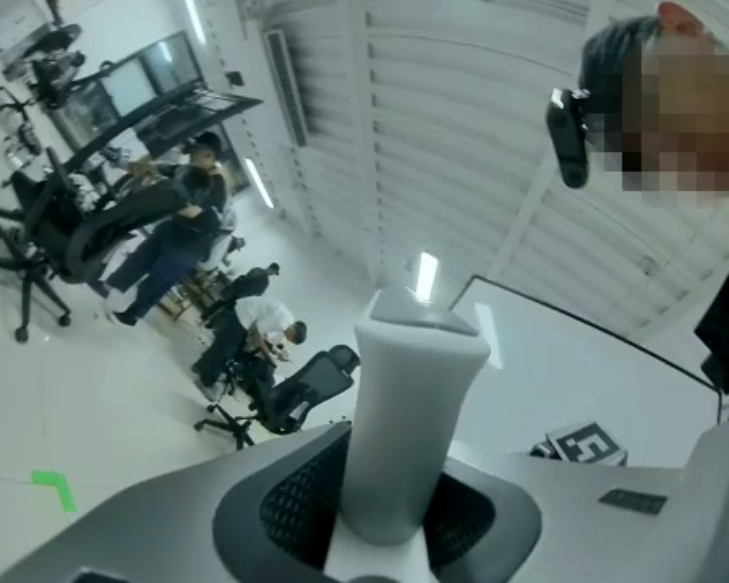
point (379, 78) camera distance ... 1.80 m
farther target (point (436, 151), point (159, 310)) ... point (159, 310)
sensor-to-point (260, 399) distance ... 1.55 m
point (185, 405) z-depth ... 1.50 m
